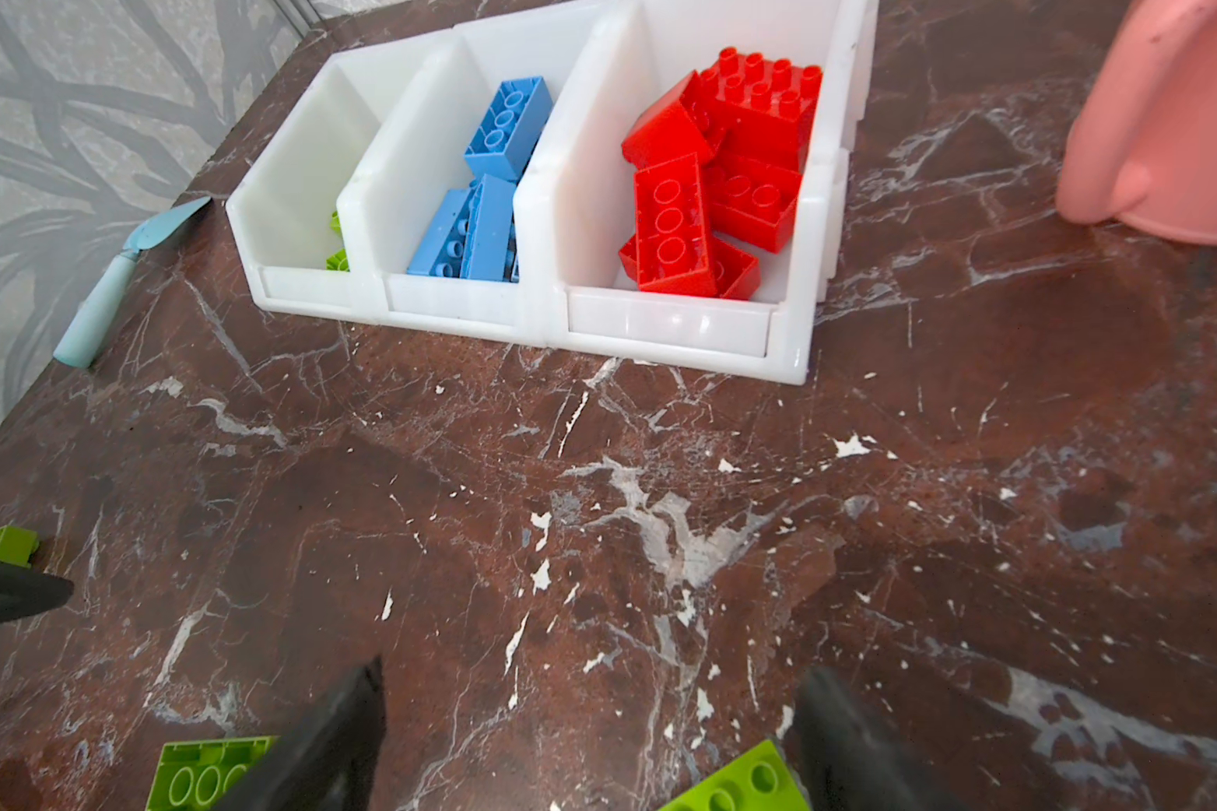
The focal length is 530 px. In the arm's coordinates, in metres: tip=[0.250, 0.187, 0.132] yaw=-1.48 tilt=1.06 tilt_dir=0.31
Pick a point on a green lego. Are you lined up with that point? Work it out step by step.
Green lego: pixel (744, 809)
Going straight down, the gripper lands at: (700, 714)
Offset right in the picture: about 0.013 m
Offset up in the picture: about -0.025 m
Picture right, in the arm's axes = (cos(yaw), sin(yaw)) = (cos(-1.48), sin(-1.48)) = (0.091, -0.996)
Picture up, in the arm's axes = (-sin(yaw), cos(yaw)) = (0.996, 0.091)
Move = offset right * picture right + offset up * picture up = 0.013 * (0.091, -0.996) + (-0.025) * (0.996, 0.091) = (-0.024, -0.015) m
New position = tip + move = (0.250, 0.187) + (-0.024, -0.015) = (0.226, 0.172) m
Distance to move = sqrt((-0.024)^2 + (-0.015)^2) = 0.028 m
Lined up (within 0.02 m)? 0.028 >= 0.02, so no
